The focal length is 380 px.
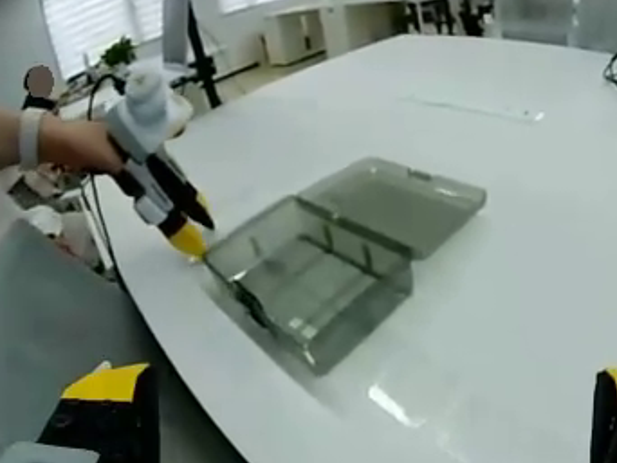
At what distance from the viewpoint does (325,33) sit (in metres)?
3.765

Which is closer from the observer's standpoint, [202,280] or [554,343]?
[554,343]

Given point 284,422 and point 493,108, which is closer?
point 284,422

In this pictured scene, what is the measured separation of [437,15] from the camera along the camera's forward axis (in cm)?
349.1

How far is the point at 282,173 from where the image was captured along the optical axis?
53.8 centimetres

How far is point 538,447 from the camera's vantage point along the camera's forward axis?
0.174m

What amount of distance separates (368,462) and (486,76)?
0.763 metres

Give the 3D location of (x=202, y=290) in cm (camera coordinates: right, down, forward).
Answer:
(-10.9, 6.1, 37.9)

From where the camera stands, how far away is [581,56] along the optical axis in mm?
732

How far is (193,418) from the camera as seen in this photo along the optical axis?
0.888 ft

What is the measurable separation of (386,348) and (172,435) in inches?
7.13

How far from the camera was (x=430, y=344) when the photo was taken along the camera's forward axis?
26.2 centimetres

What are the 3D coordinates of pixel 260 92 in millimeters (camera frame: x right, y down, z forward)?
(-134, -358, 951)

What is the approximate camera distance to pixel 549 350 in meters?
0.223

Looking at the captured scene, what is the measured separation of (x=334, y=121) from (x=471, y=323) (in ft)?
1.572

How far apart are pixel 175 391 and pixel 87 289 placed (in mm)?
150

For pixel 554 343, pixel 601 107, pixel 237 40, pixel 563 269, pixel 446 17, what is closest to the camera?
pixel 554 343

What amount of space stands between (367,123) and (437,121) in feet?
0.394

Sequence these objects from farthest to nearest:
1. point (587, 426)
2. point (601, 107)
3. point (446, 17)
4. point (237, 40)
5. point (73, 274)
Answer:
1. point (237, 40)
2. point (446, 17)
3. point (601, 107)
4. point (73, 274)
5. point (587, 426)

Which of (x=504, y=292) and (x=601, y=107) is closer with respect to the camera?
(x=504, y=292)

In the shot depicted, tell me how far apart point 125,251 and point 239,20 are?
16.458 feet

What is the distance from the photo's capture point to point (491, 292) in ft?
0.923

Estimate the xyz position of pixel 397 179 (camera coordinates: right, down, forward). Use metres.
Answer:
(0.097, -0.057, 0.408)
